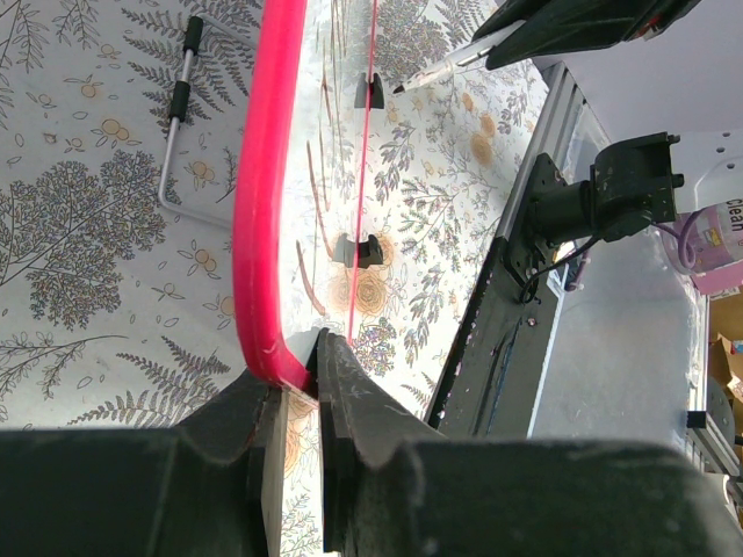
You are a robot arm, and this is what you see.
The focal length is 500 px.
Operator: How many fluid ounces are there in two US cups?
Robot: There are 16 US fluid ounces in two US cups.
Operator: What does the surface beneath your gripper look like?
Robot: It is a pale surface printed with leaves, ferns and small round shapes.
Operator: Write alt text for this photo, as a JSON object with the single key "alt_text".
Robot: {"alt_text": "A dark gripper holds a clear object with a pinkish-red rim above a botanical-print surface, with another robot arm at the upper right."}
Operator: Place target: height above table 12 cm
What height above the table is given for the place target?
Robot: The given height above the table is 12 cm.
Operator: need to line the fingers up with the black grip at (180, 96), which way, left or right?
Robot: I'd say left.
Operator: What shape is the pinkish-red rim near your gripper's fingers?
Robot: It is a long, smooth strip that bends in a rounded curve at its lower end.
